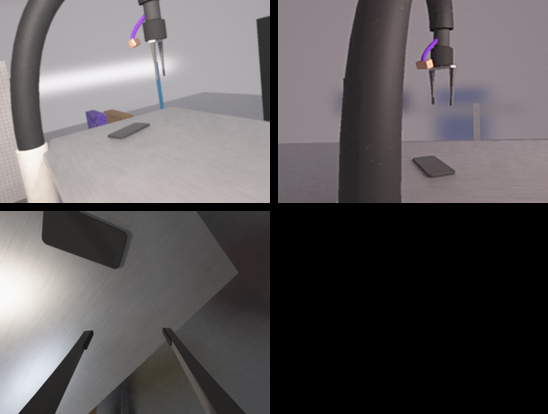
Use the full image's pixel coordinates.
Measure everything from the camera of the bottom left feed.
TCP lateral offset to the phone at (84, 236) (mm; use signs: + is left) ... 76
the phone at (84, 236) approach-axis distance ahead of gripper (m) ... 0.147
